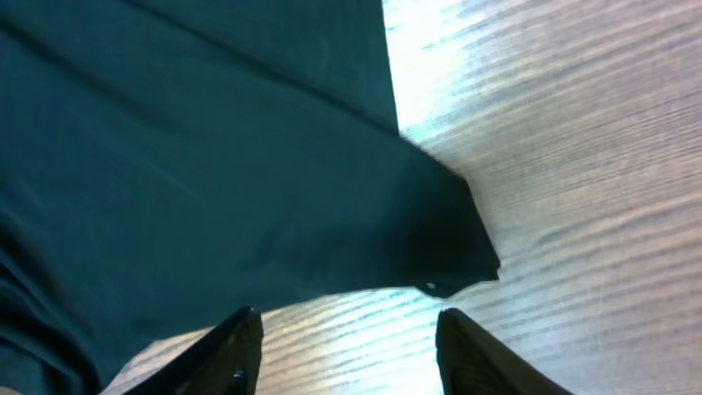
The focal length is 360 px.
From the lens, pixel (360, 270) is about 25.0 cm away.
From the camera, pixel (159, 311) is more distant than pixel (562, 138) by 9.0 cm.
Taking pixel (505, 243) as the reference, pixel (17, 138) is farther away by 5.7 cm.
